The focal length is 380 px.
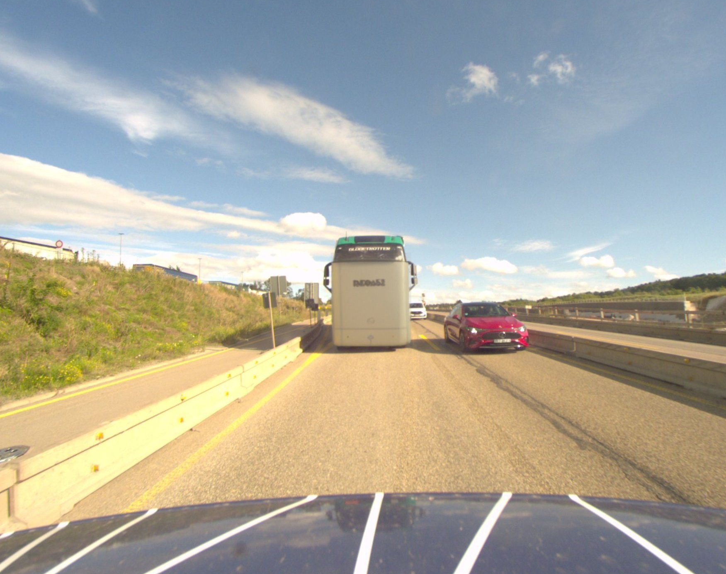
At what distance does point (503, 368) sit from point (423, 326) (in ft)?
53.5

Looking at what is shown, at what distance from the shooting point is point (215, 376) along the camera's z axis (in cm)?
921

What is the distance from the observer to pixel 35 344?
10.0 m

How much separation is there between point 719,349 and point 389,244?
38.5ft

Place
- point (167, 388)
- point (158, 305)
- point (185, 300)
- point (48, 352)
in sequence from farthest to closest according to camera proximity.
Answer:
point (185, 300) > point (158, 305) > point (48, 352) > point (167, 388)

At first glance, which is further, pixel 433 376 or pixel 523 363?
pixel 523 363

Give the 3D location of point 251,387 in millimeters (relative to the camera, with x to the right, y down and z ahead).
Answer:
(-2041, 1866, 7035)

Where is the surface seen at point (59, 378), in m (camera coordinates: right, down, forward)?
(-5.81, 1.78, 7.48)

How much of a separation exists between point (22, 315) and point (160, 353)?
4.47 m

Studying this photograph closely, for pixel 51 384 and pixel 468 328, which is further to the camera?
pixel 468 328

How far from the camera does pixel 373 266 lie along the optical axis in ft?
42.3

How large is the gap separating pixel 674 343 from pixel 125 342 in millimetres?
19417

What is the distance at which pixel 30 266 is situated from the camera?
16470mm

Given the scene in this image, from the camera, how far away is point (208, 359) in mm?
12173

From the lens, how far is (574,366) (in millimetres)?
8525

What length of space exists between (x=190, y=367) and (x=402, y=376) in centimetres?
626

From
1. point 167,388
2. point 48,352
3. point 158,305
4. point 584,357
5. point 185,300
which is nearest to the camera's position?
point 167,388

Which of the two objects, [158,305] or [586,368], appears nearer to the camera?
[586,368]

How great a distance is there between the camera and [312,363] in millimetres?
10537

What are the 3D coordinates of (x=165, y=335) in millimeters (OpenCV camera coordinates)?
(-8869, 2216, 17426)

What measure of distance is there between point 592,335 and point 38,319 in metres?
20.9

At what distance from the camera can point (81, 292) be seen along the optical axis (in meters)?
16.6

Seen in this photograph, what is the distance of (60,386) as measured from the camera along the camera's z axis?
760 cm
